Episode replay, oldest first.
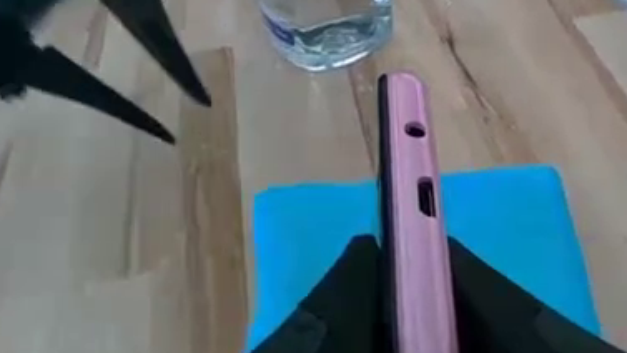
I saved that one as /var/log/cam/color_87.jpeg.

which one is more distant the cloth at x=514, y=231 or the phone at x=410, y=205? the cloth
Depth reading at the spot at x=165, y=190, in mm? ~296 mm
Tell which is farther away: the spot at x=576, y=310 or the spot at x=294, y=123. the spot at x=294, y=123
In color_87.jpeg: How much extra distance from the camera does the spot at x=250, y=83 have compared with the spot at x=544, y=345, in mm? ~277 mm
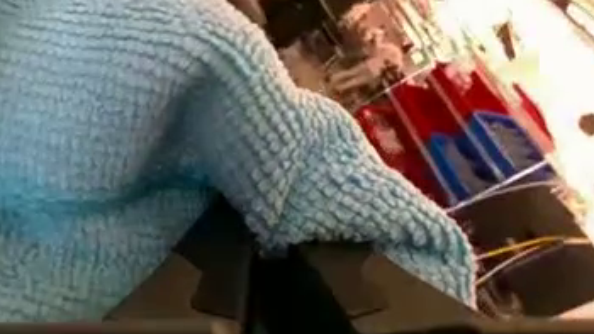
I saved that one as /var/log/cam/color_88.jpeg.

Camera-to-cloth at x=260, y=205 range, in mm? ~81 mm
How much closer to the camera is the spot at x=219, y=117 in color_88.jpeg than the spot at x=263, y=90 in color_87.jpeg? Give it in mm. 251 mm
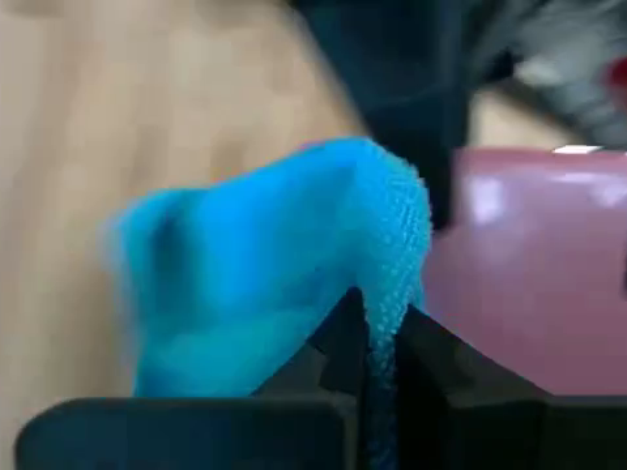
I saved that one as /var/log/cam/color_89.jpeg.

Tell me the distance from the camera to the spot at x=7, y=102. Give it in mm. ~206 mm
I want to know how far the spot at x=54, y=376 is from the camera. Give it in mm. ~156 mm
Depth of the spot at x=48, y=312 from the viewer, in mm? ~167 mm
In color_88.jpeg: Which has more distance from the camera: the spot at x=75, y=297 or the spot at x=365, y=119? the spot at x=365, y=119
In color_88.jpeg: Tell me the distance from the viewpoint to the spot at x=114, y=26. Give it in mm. ~82 mm
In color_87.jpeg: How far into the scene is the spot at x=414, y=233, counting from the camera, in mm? ~83 mm
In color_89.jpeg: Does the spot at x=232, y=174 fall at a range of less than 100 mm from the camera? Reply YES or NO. NO
